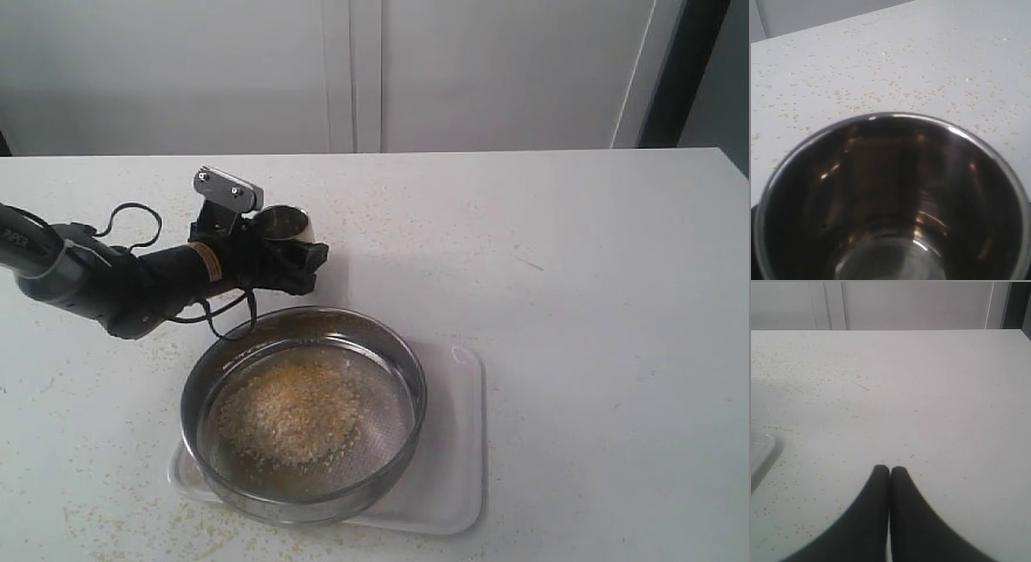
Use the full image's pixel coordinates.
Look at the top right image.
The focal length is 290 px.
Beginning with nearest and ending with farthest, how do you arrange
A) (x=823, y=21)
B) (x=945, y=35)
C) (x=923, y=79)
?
(x=923, y=79) → (x=945, y=35) → (x=823, y=21)

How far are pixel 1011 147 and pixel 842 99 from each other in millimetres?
127

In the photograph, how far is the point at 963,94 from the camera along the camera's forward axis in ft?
0.77

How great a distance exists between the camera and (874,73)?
256 mm

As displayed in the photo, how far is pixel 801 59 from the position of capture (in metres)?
0.27

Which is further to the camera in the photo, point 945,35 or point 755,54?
point 945,35

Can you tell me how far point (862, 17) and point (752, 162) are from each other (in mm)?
234

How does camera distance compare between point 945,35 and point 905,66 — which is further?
point 945,35

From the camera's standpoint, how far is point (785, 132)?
0.20 m

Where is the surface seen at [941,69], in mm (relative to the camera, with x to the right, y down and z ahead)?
(45, -63, 261)

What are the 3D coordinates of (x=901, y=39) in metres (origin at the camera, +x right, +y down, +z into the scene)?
(0.011, -0.105, 0.303)

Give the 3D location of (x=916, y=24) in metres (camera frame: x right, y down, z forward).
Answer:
(0.029, -0.132, 0.330)

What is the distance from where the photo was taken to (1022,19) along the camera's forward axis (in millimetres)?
340

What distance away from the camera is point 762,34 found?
0.70 meters

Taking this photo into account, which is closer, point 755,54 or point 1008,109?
point 1008,109

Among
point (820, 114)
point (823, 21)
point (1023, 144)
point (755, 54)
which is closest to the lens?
point (1023, 144)

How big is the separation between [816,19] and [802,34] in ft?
1.67

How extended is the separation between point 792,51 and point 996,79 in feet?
0.63

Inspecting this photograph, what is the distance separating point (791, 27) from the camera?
0.74 meters

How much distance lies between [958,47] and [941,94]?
0.279ft

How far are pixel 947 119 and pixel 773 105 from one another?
0.13m

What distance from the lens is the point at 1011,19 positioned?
13.38 inches

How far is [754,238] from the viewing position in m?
0.09
